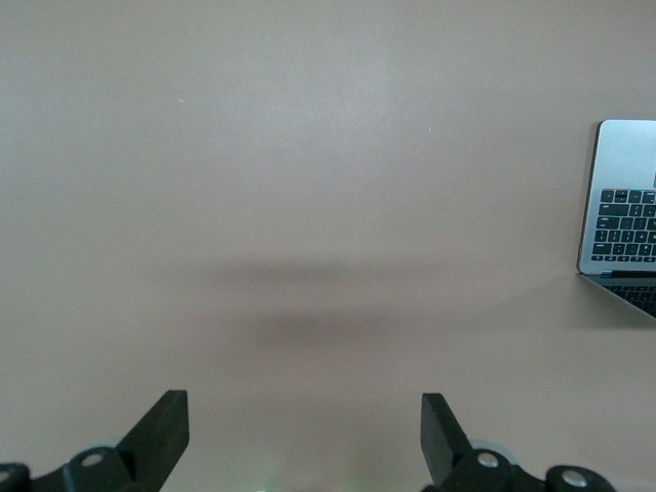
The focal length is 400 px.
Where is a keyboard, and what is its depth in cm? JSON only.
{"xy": [625, 235], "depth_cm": 54.9}
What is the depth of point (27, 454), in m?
0.612
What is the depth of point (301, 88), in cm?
51.3
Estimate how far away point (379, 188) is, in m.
0.539
